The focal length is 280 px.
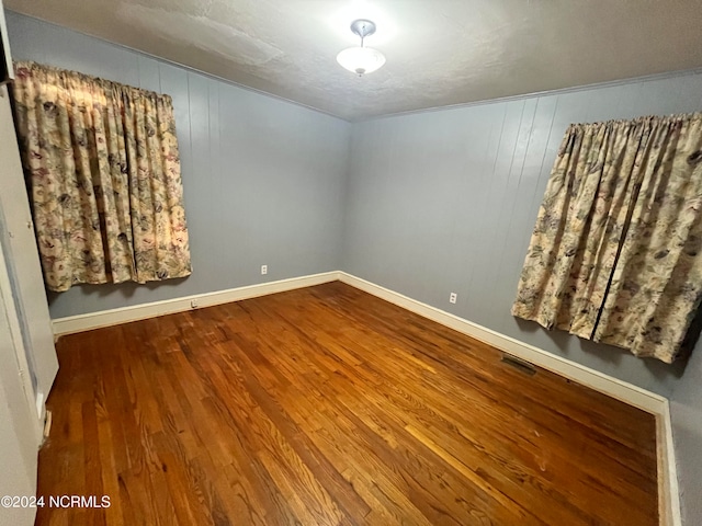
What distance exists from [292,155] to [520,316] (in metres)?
3.02

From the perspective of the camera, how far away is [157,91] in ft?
7.98

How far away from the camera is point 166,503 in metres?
1.22

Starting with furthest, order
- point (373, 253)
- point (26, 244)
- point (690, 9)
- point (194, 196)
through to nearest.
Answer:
point (373, 253) → point (194, 196) → point (26, 244) → point (690, 9)

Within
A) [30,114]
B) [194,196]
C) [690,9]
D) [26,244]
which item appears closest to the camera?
[690,9]

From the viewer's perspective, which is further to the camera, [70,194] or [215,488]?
[70,194]

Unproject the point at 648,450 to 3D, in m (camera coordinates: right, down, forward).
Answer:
(1.79, 1.13, 1.70)

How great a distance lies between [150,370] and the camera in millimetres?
2035

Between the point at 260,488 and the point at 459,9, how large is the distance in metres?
2.52

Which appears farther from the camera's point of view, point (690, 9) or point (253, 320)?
point (253, 320)

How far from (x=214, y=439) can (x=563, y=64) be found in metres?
3.10

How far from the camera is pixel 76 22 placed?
6.27ft

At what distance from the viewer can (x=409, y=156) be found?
10.8 ft

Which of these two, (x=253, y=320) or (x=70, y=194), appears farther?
(x=253, y=320)

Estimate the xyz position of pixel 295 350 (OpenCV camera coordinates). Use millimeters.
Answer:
(-479, 754, 2438)

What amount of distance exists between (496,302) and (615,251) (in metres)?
0.99

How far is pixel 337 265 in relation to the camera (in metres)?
4.36

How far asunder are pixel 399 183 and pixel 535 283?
1.83m

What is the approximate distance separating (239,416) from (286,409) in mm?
279

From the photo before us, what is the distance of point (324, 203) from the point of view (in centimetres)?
392

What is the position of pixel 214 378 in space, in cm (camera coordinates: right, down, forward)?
(-97, 82, 201)

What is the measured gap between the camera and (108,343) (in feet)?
7.58

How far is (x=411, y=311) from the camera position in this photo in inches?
135
